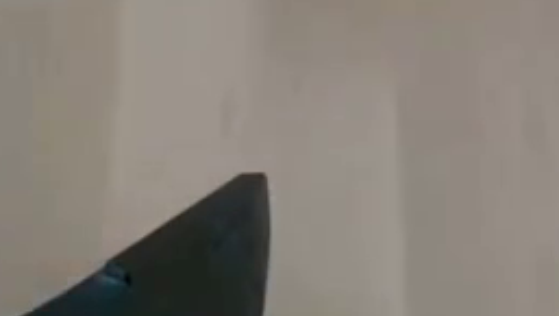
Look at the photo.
Estimate the distance from the camera to the spot at 503,5.
10.0 inches.
I want to know how far the spot at 431,66 is from the camera.
9.7 inches.
how far is it the spot at 431,90 to the spot at 431,66
0.4 inches.
